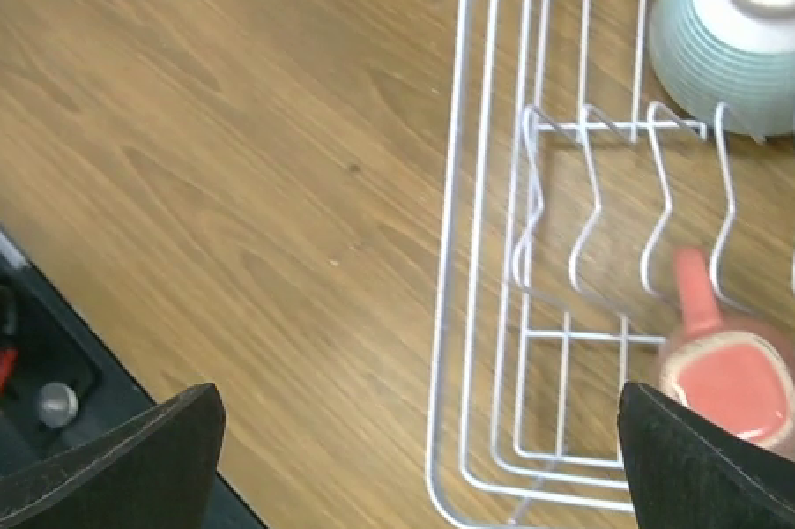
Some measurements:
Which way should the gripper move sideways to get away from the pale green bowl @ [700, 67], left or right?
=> left
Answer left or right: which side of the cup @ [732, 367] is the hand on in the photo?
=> left
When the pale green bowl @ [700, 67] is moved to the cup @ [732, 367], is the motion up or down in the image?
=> down
